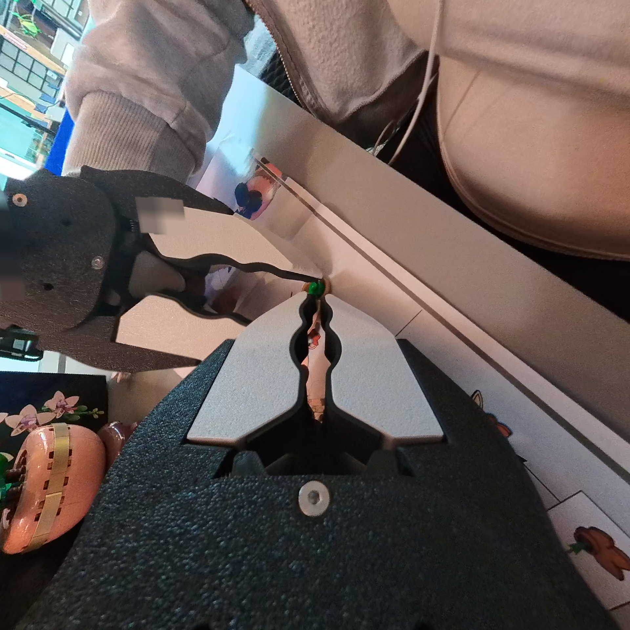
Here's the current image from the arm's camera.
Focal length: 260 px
Tell me how far into the scene the surface at <156, 262> sits, measured from the camera. Depth: 141 millimetres.
What's the distance from my viewpoint to the surface at <266, 412>? Its depth is about 70 millimetres.
Kindly provide the distance between the surface at <100, 177> and the surface at <384, 344>. About 152 millimetres.
What's the distance to the surface at <384, 344> from the camera position? Estimated at 92 millimetres.
what is distance of the surface at <100, 177> to the camera I'd estimate 127 millimetres.
In this image, is the surface at <177, 447> over 100 millimetres away from the camera? (yes/no) no
At what distance from the camera does the surface at <626, 25> appear? It's 72 millimetres away.
camera to the surface at <474, 134> distance pls I'd estimate 176 millimetres.
